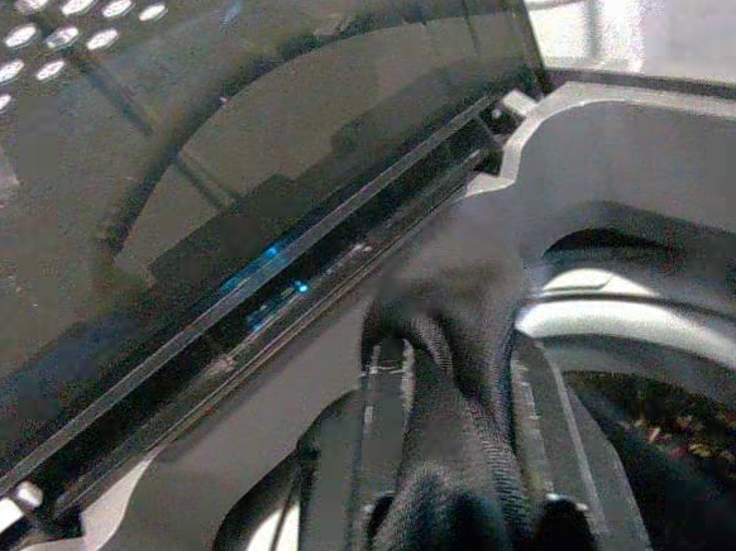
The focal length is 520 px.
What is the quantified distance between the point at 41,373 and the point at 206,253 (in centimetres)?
8.6

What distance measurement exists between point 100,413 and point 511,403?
21.1 centimetres

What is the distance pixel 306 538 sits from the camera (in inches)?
2.51

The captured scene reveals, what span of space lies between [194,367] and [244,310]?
0.118ft

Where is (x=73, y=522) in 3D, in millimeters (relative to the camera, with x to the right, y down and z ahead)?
(-128, 108, 228)

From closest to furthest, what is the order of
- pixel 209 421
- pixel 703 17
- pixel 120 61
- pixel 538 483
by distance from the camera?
1. pixel 538 483
2. pixel 120 61
3. pixel 209 421
4. pixel 703 17

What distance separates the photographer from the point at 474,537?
2.44 inches

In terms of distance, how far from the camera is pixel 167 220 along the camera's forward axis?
232mm

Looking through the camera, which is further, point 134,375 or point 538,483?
point 134,375

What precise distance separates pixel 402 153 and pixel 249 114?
91 millimetres

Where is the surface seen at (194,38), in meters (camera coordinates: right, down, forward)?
(-0.070, -0.096, 0.210)

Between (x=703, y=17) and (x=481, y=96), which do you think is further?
(x=703, y=17)

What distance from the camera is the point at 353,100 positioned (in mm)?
262

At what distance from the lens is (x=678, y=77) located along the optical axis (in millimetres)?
263

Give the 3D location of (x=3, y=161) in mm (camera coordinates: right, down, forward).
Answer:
(-131, -41, 189)

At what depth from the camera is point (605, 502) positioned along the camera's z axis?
63 millimetres

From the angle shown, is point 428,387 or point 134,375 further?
point 134,375

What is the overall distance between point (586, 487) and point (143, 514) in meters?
0.23

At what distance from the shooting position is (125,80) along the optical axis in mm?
202

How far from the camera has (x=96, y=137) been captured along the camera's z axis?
0.669 feet

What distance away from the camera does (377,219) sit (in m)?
0.28

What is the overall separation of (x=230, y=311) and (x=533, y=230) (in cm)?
18.6

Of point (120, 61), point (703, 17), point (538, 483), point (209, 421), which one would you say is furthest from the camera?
point (703, 17)
